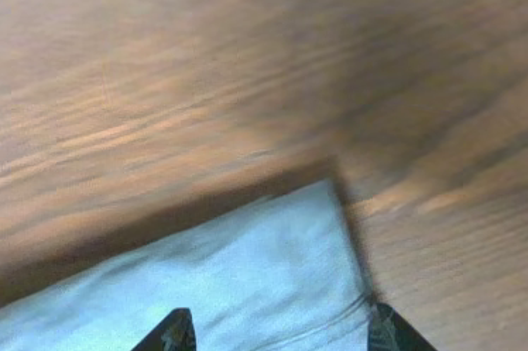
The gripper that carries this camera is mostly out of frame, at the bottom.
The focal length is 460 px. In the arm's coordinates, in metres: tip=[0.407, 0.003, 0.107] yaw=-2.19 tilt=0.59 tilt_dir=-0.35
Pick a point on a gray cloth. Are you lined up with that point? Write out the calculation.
Gray cloth: pixel (261, 271)
Where the gripper would land: (323, 287)
Offset right in the image ~ -0.028 m
Offset up in the image ~ 0.007 m
Image right, in the arm's axes = (cos(yaw), sin(yaw)) = (cos(-2.19), sin(-2.19)) = (-0.580, -0.814)
Image up, in the arm's axes = (-sin(yaw), cos(yaw)) = (0.814, -0.580)
Move = offset right * image right + offset up * image up = -0.028 * (-0.580, -0.814) + 0.007 * (0.814, -0.580) = (0.022, 0.019) m
New position = tip + move = (0.407, 0.003) + (0.022, 0.019) = (0.429, 0.022) m
Length of the move = sqrt(0.022**2 + 0.019**2) = 0.029 m
Lined up (within 0.02 m)? 0.029 >= 0.02, so no
